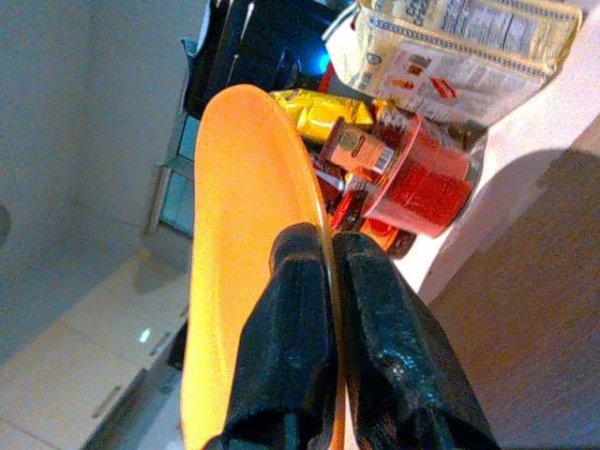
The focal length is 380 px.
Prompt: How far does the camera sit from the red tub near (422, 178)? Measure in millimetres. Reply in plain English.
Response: From where the picture was taken, the red tub near (422, 178) is about 370 millimetres away.

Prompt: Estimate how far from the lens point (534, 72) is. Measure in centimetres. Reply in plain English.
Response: In camera coordinates, point (534, 72) has a depth of 31.8 centimetres.

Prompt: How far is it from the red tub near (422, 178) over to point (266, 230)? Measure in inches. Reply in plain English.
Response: The distance of the red tub near (422, 178) from point (266, 230) is about 9.6 inches.

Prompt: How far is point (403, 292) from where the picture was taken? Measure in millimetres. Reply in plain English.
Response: From where the picture was taken, point (403, 292) is about 68 millimetres away.

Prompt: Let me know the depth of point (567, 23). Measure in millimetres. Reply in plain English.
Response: The distance from the camera to point (567, 23) is 315 millimetres.

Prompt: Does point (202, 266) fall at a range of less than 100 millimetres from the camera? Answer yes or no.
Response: No.

